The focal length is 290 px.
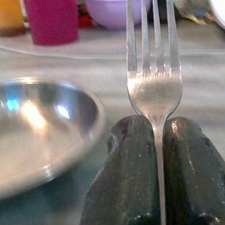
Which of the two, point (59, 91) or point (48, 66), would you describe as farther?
point (48, 66)

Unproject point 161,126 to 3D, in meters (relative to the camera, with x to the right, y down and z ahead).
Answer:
(0.019, 0.005, 0.109)

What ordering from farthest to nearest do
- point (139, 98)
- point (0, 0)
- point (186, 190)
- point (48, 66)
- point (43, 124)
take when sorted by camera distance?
point (0, 0) > point (48, 66) > point (43, 124) > point (139, 98) > point (186, 190)

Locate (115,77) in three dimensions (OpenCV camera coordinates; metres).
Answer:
(0.003, -0.045, 0.362)

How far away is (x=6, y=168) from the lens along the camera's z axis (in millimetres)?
214

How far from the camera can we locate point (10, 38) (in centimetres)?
58.3

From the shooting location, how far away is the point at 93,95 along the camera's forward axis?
245 millimetres

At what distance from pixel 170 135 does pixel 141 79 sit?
49 millimetres

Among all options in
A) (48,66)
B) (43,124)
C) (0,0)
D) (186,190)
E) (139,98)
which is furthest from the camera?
(0,0)

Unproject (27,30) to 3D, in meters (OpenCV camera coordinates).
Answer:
(-0.182, -0.176, 0.619)

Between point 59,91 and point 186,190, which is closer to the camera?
point 186,190

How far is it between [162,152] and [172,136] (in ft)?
0.034

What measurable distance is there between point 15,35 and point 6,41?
4.0 centimetres

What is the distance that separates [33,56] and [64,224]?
1.140ft

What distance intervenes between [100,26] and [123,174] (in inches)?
22.98

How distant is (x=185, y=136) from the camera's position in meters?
0.078

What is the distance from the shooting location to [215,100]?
0.290 meters

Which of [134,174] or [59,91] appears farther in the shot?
[59,91]

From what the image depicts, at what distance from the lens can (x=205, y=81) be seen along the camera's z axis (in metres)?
0.334

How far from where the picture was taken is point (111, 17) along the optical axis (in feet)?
1.872

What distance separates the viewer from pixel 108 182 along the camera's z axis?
0.065 metres

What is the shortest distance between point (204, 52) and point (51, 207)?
33.7cm

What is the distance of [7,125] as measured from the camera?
0.862ft
